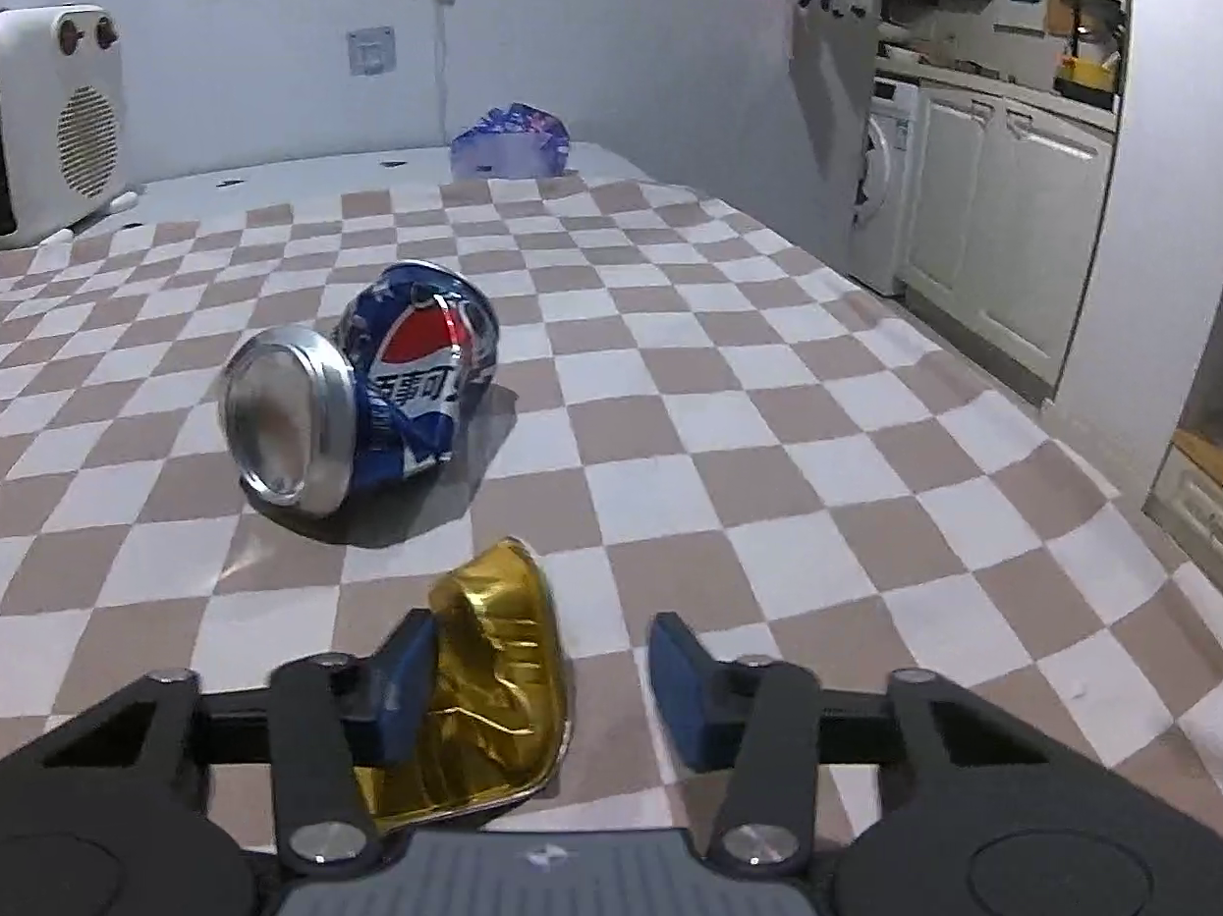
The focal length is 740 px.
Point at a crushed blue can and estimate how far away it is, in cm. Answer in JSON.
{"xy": [325, 421], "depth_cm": 20.1}
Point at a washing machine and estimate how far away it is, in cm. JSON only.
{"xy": [887, 191], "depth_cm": 233.3}
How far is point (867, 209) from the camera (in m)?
2.46
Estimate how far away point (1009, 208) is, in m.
1.77
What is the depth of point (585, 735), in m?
0.16
